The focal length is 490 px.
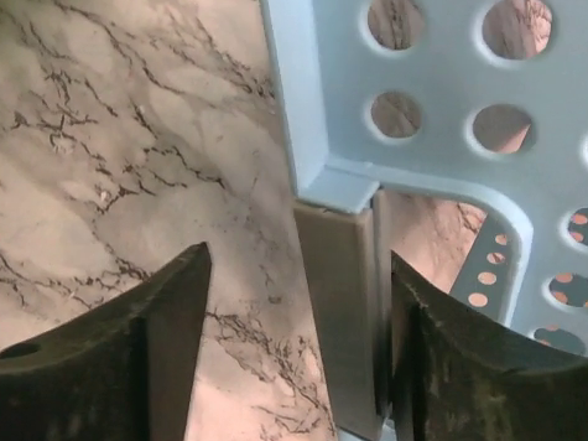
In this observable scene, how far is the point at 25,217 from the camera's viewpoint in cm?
16.7

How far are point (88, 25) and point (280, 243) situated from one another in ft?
0.391

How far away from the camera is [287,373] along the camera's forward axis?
0.243 metres

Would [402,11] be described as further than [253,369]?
Yes

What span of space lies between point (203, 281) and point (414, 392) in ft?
0.219

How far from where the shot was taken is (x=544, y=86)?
8.0 centimetres

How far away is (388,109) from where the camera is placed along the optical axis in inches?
9.97

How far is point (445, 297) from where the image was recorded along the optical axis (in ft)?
0.331

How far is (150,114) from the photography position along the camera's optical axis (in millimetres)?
186

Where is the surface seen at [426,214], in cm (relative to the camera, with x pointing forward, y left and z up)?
(28.5, -7.8, 0.3)

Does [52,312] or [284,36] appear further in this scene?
[52,312]

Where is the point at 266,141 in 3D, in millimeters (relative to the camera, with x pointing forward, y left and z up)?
(217, 12, 35)

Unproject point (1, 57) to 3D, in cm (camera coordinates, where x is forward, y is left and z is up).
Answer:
(15.6, 9.4, 5.3)

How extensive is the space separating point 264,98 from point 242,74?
1.4cm

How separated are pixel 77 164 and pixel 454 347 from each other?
148 mm

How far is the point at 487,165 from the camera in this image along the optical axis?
0.307 ft

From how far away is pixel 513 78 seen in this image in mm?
81

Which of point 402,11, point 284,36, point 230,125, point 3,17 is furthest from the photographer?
point 402,11

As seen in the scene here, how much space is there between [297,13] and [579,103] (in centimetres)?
5.2

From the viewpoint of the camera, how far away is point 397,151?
0.099 m

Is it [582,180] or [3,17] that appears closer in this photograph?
[582,180]

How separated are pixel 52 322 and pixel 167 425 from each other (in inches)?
3.71

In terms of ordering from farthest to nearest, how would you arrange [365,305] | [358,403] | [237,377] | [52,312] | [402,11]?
[402,11] > [237,377] > [52,312] > [358,403] > [365,305]
